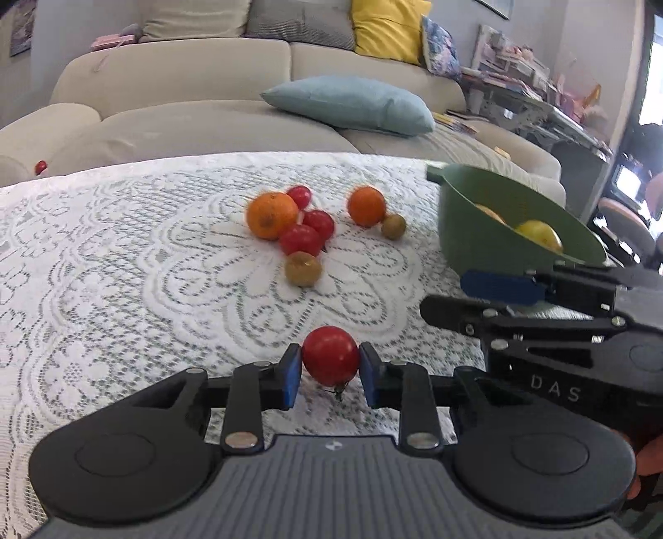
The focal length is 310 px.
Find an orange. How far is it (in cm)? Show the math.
Position in the image: (272, 214)
Endpoints: (251, 231), (291, 197)
Size in the image = √((291 - 251)² + (231 - 197)²) = 52 px
Actual size ≈ 4.6 cm
Distance from the camera = focal length × actual size / size in the image = 310 × 4.6 / 52 = 27.4 cm
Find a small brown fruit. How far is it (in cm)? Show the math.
Position in the image: (302, 266)
Endpoints: (284, 265), (321, 274)
Size in the image = √((321 - 284)² + (274 - 265)²) = 38 px
Actual size ≈ 2.8 cm
Distance from the camera = focal length × actual size / size in the image = 310 × 2.8 / 38 = 22.8 cm
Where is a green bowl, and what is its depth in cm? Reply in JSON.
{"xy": [473, 240], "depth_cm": 22.8}
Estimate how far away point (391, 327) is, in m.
0.219
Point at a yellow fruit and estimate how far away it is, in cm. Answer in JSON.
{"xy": [537, 231], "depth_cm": 27.5}
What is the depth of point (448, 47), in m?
1.200
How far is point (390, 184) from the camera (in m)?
0.451
